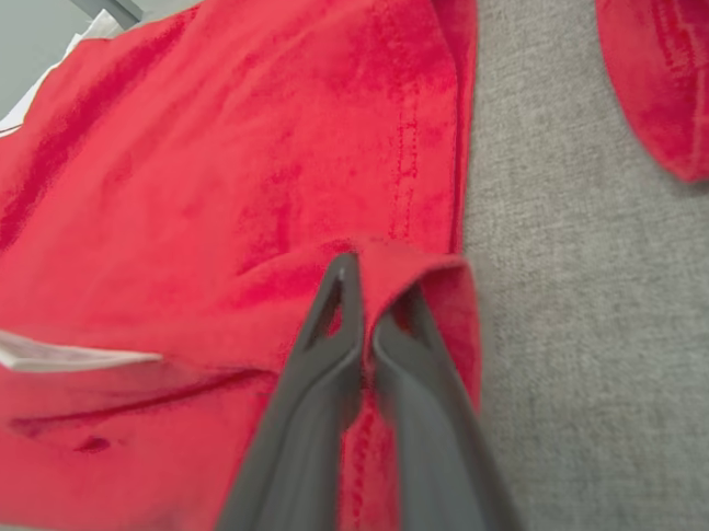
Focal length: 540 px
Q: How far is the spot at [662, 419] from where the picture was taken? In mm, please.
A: Around 91mm.
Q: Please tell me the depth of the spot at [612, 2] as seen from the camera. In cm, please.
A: Looks like 12cm.
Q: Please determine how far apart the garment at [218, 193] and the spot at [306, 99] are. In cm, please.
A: About 4cm apart.
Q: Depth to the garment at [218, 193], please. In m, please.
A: The camera is 0.16m from the garment at [218, 193].
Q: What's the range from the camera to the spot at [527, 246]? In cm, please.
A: 11cm from the camera.
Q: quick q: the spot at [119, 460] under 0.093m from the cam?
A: nope
